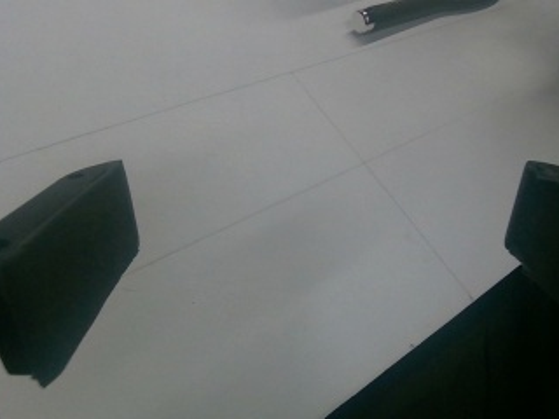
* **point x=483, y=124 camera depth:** 29 cm
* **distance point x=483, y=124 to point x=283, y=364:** 24 cm
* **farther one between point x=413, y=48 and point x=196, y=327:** point x=413, y=48
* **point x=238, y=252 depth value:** 21 cm
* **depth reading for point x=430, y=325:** 20 cm
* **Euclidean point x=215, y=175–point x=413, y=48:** 22 cm
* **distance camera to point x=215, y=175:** 23 cm
